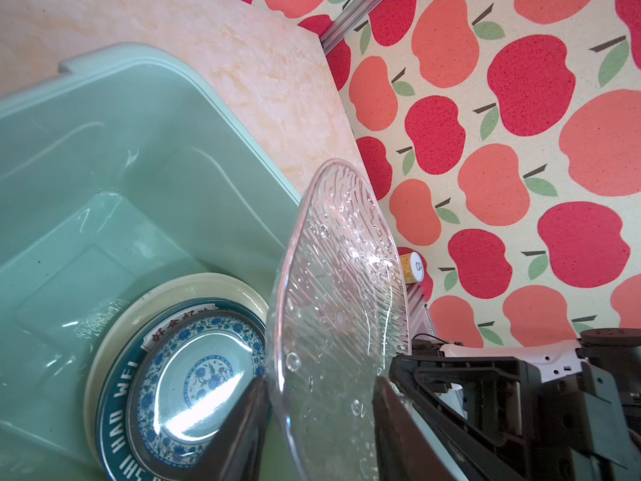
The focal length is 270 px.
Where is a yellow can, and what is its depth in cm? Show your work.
Pixel: (412, 267)
Opposite edges: (409, 253), (416, 282)
Apparent span = √((416 − 409)² + (282 − 253)²) = 30 px
Real span ≈ 7.3 cm
Distance from the camera = focal length × real span ÷ apparent span = 270 × 7.3 ÷ 30 = 65.7 cm
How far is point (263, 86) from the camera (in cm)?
53.5
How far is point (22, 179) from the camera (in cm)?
16.6
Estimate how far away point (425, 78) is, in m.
0.683
